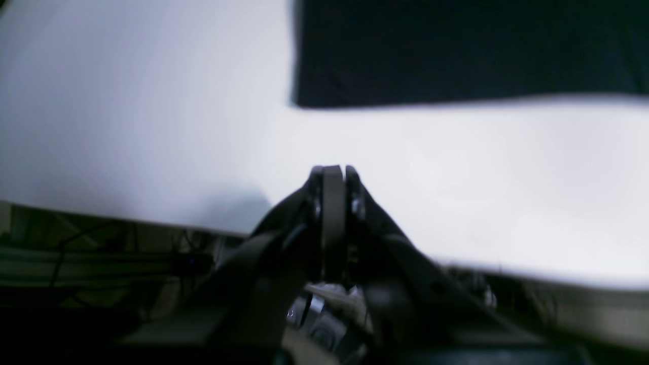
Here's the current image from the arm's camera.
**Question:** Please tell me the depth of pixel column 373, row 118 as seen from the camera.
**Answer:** Depth: 18.1 cm.

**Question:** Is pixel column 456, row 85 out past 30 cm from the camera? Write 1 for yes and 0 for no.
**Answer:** 0

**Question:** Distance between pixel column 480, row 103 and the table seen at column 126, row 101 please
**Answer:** 27.9 cm or so.

